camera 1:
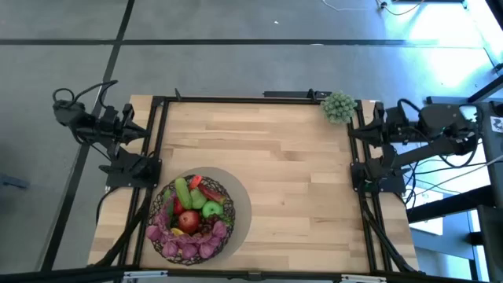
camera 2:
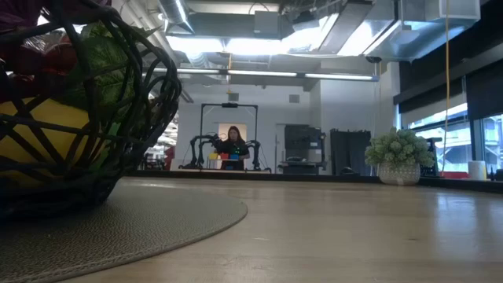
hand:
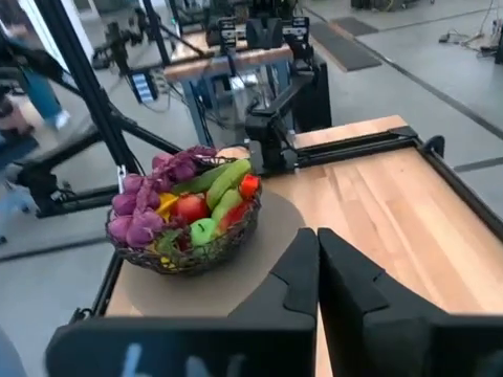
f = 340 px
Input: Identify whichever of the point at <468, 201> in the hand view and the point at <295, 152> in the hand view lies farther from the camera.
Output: The point at <295, 152> in the hand view.
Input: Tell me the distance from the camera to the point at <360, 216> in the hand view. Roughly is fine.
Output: 684 mm.
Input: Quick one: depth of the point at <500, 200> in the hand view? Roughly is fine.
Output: 1760 mm.
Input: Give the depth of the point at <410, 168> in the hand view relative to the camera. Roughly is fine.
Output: 776 mm.
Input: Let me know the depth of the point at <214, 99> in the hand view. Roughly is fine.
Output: 3305 mm.
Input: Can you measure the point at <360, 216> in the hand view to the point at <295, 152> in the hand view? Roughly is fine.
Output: 266 mm.
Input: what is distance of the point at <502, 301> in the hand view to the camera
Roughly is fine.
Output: 467 mm.
